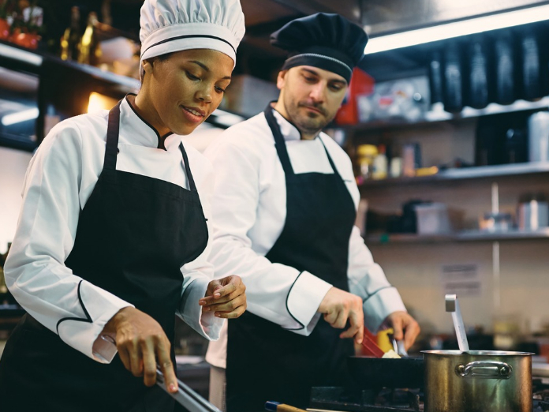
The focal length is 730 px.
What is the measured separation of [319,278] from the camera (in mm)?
2087

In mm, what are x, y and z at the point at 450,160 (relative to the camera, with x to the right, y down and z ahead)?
(1136, -292, 4708)

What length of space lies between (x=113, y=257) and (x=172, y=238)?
150 millimetres

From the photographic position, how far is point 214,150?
2.14 meters

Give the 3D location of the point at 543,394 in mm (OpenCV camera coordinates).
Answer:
(610, 426, 1641)

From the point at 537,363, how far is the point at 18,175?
2834 millimetres

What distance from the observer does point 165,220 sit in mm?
1581

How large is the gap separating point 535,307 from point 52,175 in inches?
141

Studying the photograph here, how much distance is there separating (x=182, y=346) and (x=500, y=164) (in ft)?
6.92

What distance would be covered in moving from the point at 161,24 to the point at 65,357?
0.72m

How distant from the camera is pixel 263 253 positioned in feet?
6.82

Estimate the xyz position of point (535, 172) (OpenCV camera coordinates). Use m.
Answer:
(1.50, -0.19, 4.20)

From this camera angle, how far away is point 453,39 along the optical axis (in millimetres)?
4292

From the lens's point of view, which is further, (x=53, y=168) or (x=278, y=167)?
(x=278, y=167)

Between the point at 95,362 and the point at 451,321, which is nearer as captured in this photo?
the point at 95,362

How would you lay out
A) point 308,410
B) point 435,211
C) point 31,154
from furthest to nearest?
1. point 435,211
2. point 31,154
3. point 308,410

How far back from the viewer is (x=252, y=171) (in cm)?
208

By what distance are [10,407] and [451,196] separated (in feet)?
12.1

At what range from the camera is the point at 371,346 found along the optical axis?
1.93 metres

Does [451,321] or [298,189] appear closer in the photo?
[298,189]

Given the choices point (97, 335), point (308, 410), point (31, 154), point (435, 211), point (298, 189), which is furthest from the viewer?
point (435, 211)

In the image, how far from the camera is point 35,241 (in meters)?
1.33

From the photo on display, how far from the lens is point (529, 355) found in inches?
47.8
